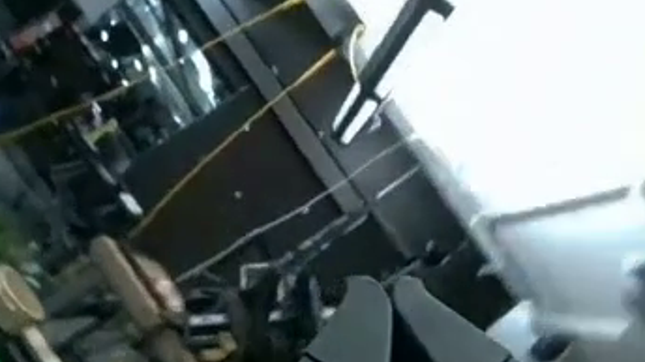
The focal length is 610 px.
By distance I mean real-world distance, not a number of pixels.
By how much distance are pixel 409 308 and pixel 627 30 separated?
8.793 ft

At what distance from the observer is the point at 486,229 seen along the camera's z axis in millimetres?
3914

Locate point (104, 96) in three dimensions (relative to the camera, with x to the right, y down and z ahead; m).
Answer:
(-1.486, -0.571, 4.155)

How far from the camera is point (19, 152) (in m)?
4.29

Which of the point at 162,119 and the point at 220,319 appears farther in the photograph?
the point at 162,119

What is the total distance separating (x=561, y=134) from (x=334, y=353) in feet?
10.56

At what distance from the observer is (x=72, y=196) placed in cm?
413.7

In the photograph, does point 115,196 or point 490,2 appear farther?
point 115,196

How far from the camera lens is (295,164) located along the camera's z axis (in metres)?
4.33

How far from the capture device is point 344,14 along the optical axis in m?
4.40

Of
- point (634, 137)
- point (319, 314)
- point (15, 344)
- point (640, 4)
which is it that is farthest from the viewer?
point (634, 137)

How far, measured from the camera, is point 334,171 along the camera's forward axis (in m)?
4.33

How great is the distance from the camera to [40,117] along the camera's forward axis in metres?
4.16

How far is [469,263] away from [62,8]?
3.34m

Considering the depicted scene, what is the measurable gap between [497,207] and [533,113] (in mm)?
866

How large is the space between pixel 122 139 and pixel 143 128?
0.525 ft

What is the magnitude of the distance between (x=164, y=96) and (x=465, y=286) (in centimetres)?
251.9

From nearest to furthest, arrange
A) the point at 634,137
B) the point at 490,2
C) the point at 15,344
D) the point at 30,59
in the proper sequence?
the point at 15,344 < the point at 634,137 < the point at 490,2 < the point at 30,59

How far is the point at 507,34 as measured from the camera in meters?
3.01

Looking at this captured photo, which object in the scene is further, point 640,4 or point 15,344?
point 640,4

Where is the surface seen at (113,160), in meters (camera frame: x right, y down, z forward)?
(-1.434, -0.139, 4.178)

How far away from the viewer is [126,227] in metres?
4.16

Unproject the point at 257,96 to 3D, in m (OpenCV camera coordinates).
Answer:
(-0.455, -0.591, 4.314)
